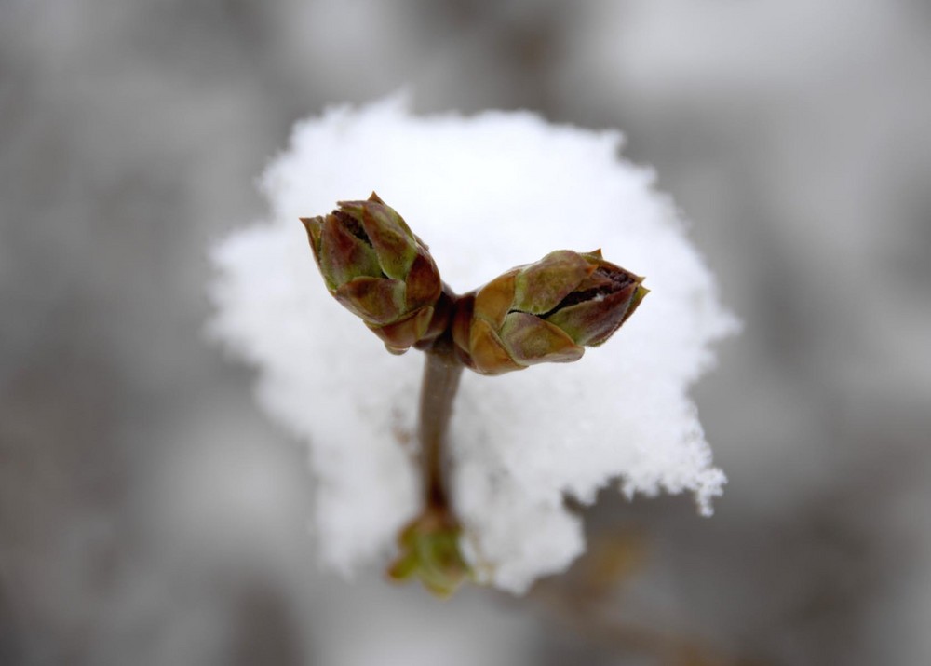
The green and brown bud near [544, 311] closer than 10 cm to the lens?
yes

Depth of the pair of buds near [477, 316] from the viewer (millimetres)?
74 mm

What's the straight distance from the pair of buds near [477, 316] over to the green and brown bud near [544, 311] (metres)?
0.006 m

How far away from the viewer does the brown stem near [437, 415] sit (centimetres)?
8.7 cm

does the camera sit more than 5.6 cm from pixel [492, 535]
yes

